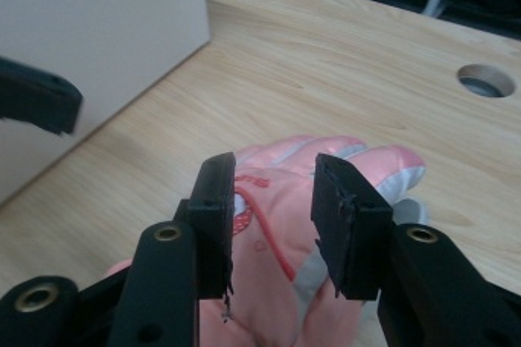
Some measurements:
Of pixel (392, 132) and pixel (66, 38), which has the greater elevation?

pixel (66, 38)

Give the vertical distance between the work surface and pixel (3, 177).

1.9 centimetres

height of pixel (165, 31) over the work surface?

4.5 centimetres

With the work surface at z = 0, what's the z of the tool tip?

11.6 centimetres

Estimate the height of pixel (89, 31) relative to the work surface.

8.0 centimetres

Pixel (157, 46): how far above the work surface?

3.6 centimetres

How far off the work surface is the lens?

21.0 centimetres

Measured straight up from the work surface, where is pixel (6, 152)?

3.5 centimetres

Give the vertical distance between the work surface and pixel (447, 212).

0.0 centimetres

